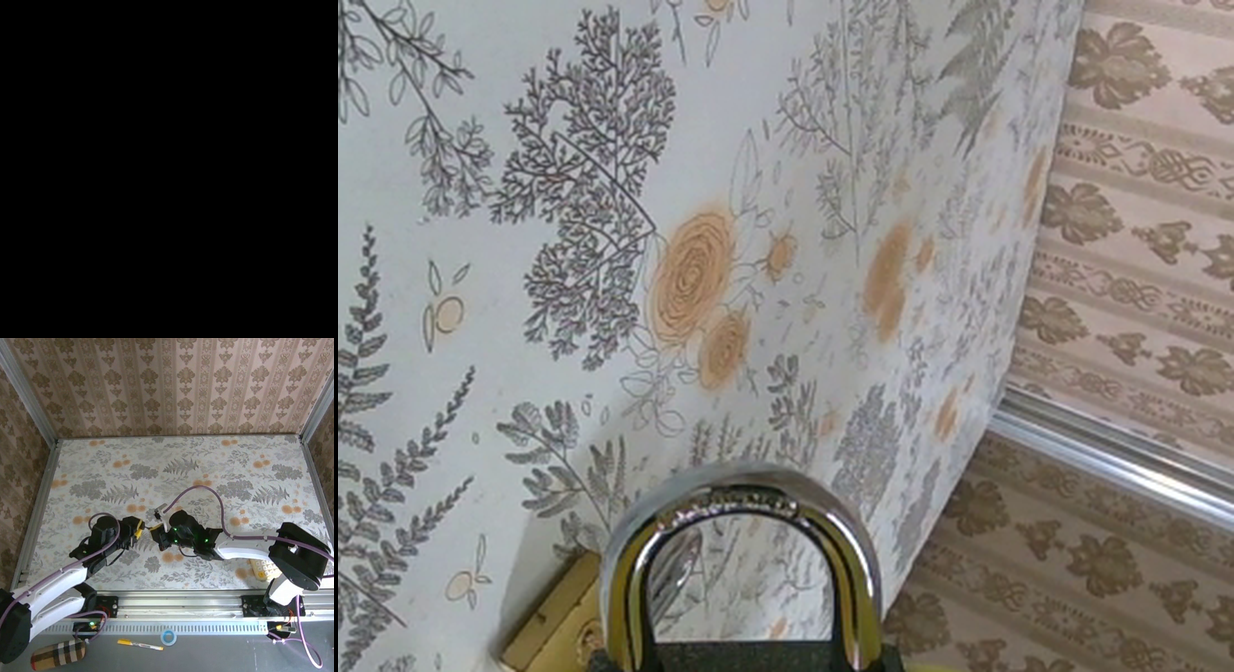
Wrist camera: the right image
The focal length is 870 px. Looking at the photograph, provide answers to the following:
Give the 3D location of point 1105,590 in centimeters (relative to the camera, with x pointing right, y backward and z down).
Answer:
(31.1, -84.5, 24.9)

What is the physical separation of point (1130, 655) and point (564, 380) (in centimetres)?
76.0

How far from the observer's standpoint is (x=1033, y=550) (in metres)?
0.88

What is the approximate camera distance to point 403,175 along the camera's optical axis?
0.15 m

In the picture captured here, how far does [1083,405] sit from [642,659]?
891 mm

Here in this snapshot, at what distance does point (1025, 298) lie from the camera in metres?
0.84

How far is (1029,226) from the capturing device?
68.1 cm

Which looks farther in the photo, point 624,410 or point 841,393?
point 841,393

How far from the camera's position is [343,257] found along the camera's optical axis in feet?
0.47

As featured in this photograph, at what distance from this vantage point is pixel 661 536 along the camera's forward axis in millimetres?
84

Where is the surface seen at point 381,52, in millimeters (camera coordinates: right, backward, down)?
(-64, -137, -45)

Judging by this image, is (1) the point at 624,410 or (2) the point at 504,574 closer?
(2) the point at 504,574

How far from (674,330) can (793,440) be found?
14.0cm

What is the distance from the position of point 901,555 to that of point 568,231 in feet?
1.99

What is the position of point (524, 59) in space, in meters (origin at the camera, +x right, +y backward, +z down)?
(-0.049, -0.165, -0.052)

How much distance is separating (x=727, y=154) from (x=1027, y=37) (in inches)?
11.56

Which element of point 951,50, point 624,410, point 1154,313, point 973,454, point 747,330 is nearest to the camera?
point 624,410

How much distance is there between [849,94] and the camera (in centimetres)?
30.1

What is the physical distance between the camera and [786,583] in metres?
0.46

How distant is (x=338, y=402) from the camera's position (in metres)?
0.15

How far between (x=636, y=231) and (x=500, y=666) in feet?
0.41

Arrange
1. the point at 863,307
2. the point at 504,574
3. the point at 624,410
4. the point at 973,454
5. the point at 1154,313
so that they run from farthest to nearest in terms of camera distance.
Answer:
the point at 973,454
the point at 1154,313
the point at 863,307
the point at 624,410
the point at 504,574
